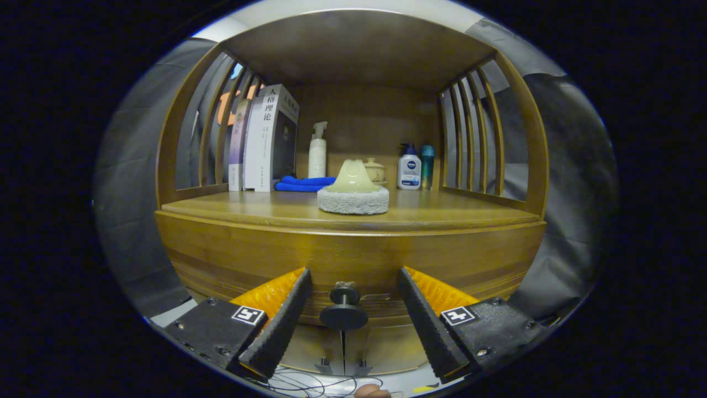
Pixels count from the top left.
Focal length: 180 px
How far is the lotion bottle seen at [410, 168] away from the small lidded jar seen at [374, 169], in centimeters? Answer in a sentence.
Taking depth into account, the lotion bottle seen at [410, 168] and the small lidded jar seen at [374, 169] are 11.1 cm apart.
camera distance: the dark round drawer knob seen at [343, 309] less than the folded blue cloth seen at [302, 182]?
Yes.
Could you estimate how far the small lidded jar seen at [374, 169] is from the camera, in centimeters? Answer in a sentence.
Measured from the camera, the small lidded jar seen at [374, 169] is 39.2 cm away.
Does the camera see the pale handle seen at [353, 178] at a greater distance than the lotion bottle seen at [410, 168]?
No.
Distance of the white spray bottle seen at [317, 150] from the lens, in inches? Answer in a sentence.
Measured from the camera, the white spray bottle seen at [317, 150] is 16.2 in away.
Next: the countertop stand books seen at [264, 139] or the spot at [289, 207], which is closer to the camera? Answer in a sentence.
For the countertop stand books seen at [264, 139] versus the spot at [289, 207], closer to the camera is the spot at [289, 207].
